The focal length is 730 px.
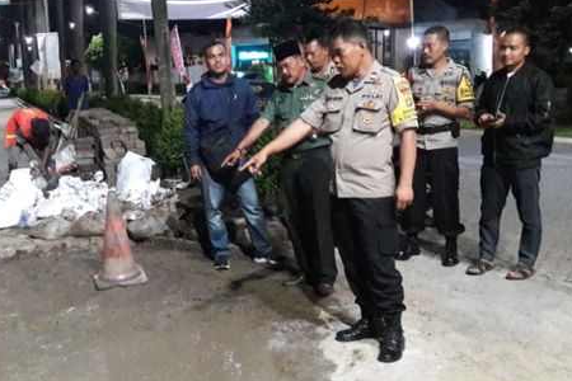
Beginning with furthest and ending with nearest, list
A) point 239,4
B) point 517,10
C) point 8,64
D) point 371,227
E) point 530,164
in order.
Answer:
point 8,64, point 239,4, point 517,10, point 530,164, point 371,227

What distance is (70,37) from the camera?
2164 centimetres

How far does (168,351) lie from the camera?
436 cm

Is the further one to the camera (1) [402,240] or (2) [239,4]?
(2) [239,4]

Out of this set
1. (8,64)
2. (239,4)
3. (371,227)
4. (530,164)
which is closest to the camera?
(371,227)

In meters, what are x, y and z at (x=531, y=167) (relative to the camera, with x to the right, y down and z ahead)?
(1.78, -0.17, 5.46)

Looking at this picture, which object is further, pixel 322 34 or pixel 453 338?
pixel 322 34

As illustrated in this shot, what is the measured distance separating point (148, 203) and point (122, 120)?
194cm

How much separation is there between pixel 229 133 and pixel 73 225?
2318 millimetres

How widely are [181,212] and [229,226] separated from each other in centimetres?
71

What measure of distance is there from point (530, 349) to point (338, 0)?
3162 cm

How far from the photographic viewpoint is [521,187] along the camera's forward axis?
547cm

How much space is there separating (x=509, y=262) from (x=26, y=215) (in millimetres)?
4927

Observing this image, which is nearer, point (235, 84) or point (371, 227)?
point (371, 227)

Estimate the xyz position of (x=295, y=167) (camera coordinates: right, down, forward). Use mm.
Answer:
(65, -165, 5198)

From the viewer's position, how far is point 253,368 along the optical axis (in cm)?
410

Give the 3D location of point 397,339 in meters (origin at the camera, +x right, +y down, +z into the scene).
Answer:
(0.63, 0.85, 4.18)

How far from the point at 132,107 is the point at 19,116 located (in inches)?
101

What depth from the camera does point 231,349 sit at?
4376 mm

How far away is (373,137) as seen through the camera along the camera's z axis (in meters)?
4.14

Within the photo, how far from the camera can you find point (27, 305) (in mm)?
5257

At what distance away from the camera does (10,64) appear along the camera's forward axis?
226 ft

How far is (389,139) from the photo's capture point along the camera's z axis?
165 inches
